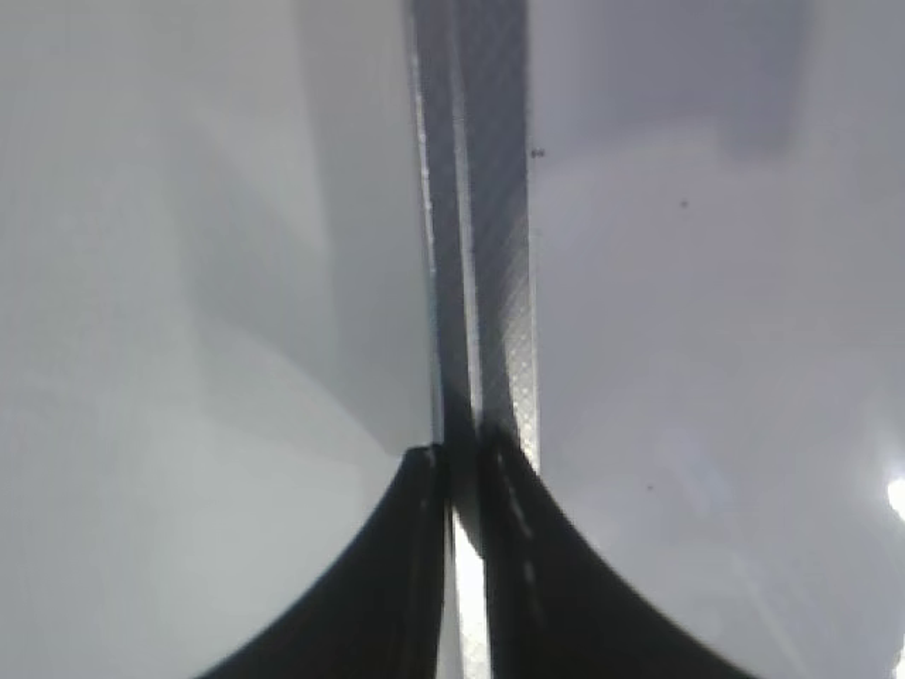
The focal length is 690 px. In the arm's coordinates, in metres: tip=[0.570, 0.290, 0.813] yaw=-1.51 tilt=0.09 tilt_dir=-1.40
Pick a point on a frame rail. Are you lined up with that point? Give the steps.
Frame rail: pixel (481, 212)
Where the gripper would land: (450, 414)
Error right in the picture ~ 0.005 m
Error up in the picture ~ 0.046 m
Picture right, in the arm's axes = (cos(yaw), sin(yaw)) = (cos(-1.51), sin(-1.51)) = (0.061, -0.998)
Picture up, in the arm's axes = (-sin(yaw), cos(yaw)) = (0.998, 0.061)
Move = error right * picture right + error up * picture up = 0.005 * (0.061, -0.998) + 0.046 * (0.998, 0.061) = (0.046, -0.002) m
New position = tip + move = (0.570, 0.290) + (0.046, -0.002) = (0.616, 0.288) m
Length of the move = sqrt(0.046**2 + (-0.002)**2) = 0.046 m
Lined up (within 0.02 m)? 0.046 >= 0.02, so no
